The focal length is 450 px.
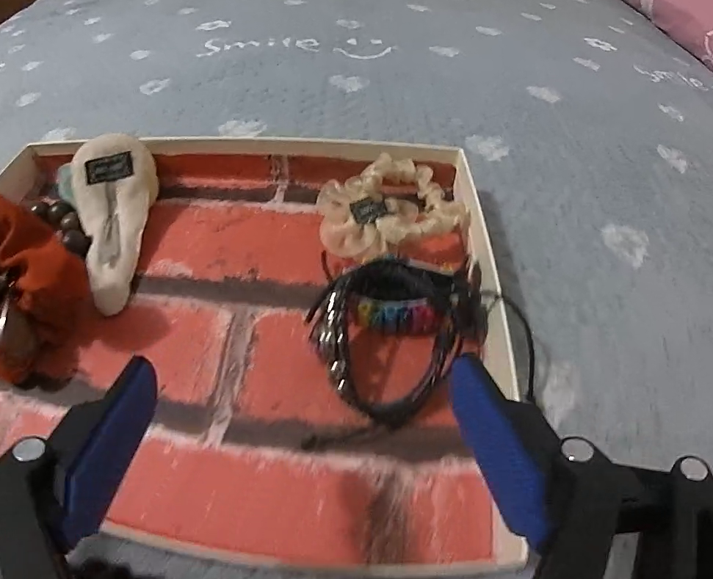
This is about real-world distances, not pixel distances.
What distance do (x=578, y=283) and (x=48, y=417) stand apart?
297 mm

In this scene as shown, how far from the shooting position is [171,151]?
281 millimetres

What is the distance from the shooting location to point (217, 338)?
21.7cm

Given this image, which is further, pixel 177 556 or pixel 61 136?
pixel 61 136

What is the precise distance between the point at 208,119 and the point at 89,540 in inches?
12.96

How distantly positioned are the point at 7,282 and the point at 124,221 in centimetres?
8.4

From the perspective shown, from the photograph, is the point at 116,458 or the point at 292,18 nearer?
the point at 116,458

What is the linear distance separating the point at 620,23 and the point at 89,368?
0.990 metres

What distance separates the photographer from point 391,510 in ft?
0.555

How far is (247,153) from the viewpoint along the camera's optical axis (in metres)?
0.284

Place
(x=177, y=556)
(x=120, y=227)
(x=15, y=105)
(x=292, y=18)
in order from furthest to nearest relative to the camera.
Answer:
(x=292, y=18) → (x=15, y=105) → (x=120, y=227) → (x=177, y=556)

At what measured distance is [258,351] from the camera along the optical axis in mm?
214

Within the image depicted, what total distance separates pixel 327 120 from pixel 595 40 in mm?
524

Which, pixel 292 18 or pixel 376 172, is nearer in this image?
pixel 376 172

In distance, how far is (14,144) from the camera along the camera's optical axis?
33.8 cm

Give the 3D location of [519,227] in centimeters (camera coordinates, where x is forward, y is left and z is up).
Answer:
(28.0, -10.7, 3.8)

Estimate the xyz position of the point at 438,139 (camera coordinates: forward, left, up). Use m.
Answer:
(0.346, -0.067, 0.119)

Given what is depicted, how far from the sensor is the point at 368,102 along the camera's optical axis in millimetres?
381

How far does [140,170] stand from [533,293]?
24.8cm

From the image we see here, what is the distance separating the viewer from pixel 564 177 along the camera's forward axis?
0.316 meters

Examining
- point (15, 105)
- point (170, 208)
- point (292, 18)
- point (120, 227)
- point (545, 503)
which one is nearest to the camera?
point (545, 503)

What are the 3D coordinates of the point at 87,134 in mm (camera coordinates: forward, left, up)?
(344, 245, 138)

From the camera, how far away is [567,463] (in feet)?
0.255
